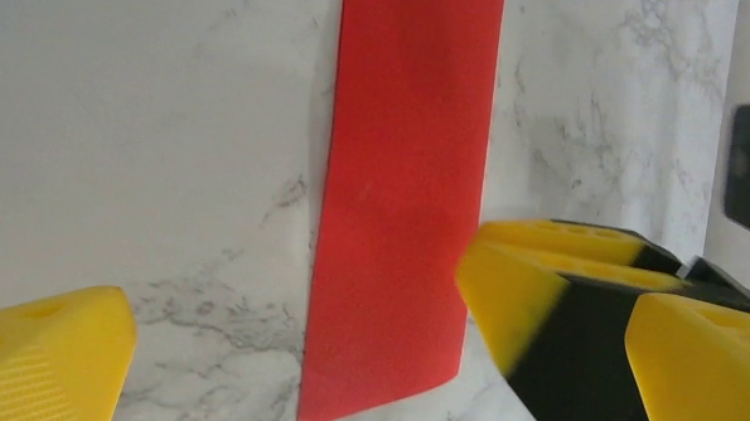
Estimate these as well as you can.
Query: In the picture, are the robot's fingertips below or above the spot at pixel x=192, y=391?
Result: above
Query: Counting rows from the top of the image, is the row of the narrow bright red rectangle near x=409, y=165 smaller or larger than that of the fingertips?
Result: smaller
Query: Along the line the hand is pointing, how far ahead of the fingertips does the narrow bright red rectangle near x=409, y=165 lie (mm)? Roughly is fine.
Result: 109 millimeters
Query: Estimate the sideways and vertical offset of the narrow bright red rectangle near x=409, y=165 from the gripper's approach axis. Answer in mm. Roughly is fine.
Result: 11 millimeters right; 29 millimeters down
